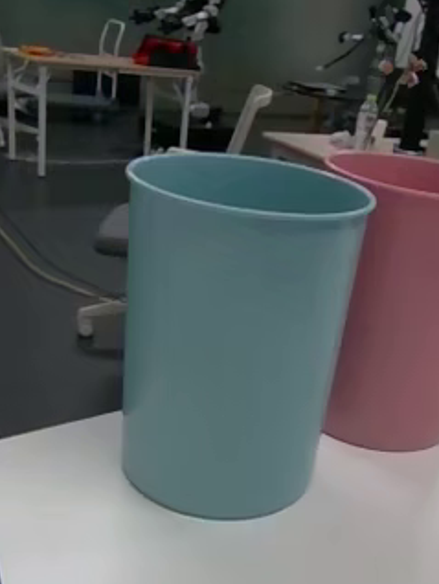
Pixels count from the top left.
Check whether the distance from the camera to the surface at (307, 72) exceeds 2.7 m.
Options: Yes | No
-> Yes
